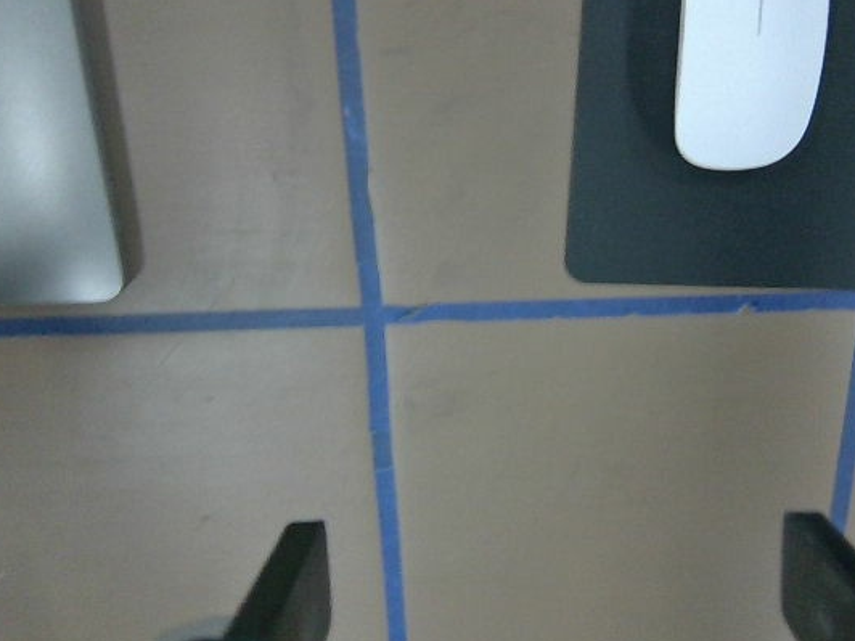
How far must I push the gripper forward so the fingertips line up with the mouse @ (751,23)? 14.8 cm.
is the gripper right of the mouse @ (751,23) No.
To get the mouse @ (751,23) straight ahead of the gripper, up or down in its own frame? Up.
